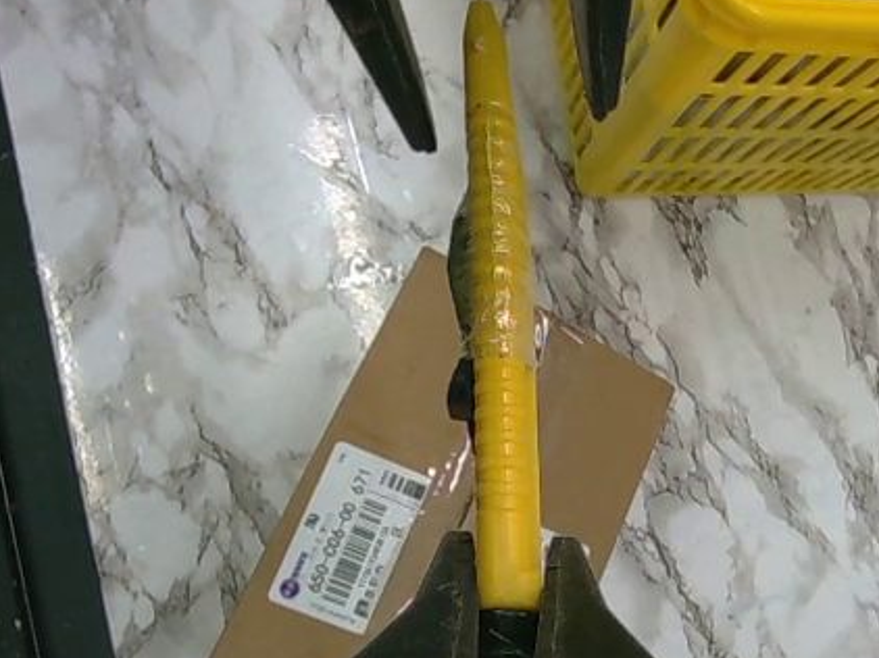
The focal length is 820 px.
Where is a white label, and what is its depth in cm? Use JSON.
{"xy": [367, 496], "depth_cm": 36.6}
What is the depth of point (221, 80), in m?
0.465
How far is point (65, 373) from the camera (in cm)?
42.4
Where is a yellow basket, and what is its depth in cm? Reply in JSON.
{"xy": [761, 90], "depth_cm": 36.6}
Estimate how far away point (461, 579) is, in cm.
11.8
